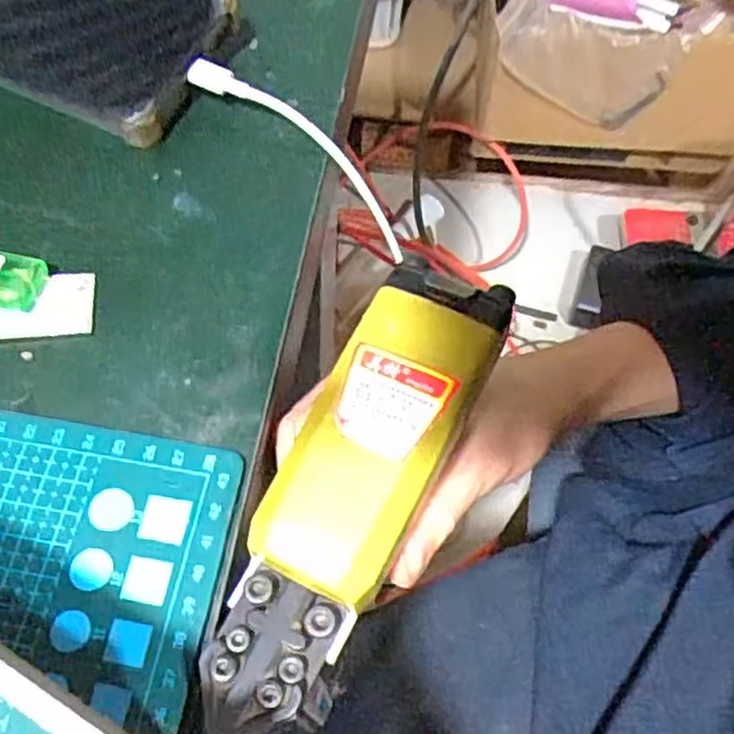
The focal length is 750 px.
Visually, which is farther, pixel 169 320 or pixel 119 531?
pixel 169 320

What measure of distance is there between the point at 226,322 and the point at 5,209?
0.340 feet

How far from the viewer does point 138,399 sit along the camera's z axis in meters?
0.244

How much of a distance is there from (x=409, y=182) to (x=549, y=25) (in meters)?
0.388

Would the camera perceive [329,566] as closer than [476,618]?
Yes

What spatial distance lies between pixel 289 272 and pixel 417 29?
1200 mm

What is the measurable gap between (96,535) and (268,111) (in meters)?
0.187

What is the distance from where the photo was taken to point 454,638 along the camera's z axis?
38.5 centimetres

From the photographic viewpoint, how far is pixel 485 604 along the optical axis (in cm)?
39.2

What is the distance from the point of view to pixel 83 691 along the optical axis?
0.625ft

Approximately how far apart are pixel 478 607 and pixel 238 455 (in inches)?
8.36

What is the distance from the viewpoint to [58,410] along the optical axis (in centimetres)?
23.8

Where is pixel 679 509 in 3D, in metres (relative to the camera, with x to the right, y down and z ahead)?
(0.166, 0.077, 0.407)

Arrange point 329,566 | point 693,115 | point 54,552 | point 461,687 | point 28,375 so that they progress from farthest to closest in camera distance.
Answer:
1. point 693,115
2. point 461,687
3. point 28,375
4. point 54,552
5. point 329,566

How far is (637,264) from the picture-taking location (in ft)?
1.173

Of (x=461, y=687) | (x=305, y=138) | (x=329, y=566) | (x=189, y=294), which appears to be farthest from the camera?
(x=461, y=687)

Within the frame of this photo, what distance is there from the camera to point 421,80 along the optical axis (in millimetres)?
1419

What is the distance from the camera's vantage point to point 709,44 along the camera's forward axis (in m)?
0.976

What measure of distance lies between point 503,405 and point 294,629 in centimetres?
11.8

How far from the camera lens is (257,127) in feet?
1.024

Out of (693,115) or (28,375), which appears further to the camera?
(693,115)

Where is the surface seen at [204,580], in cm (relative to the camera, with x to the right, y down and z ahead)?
(-4.7, 6.2, 21.0)

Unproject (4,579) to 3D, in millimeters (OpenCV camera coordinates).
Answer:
(-105, 61, 205)
